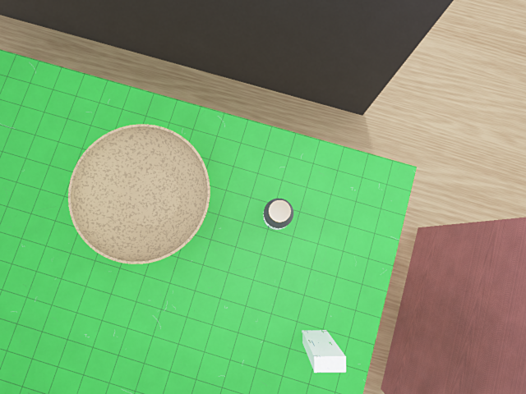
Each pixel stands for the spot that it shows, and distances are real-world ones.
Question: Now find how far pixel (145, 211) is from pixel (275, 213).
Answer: 23.5 cm.

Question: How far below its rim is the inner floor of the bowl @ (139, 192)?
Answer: 5.8 cm.

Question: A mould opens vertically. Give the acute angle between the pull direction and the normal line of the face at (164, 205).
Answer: 0 degrees.

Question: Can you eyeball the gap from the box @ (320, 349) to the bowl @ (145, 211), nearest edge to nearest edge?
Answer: 22.2 cm.

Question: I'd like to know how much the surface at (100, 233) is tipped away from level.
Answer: 49 degrees.

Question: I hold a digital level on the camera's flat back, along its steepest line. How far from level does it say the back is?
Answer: 8 degrees.

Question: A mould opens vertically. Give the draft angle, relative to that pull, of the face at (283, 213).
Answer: 90 degrees.

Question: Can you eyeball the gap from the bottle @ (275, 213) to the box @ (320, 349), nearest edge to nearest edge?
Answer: 16.4 cm.

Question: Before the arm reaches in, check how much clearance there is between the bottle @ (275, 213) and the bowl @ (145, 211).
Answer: 8.3 cm.

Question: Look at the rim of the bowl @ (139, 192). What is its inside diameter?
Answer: 20.6 cm.

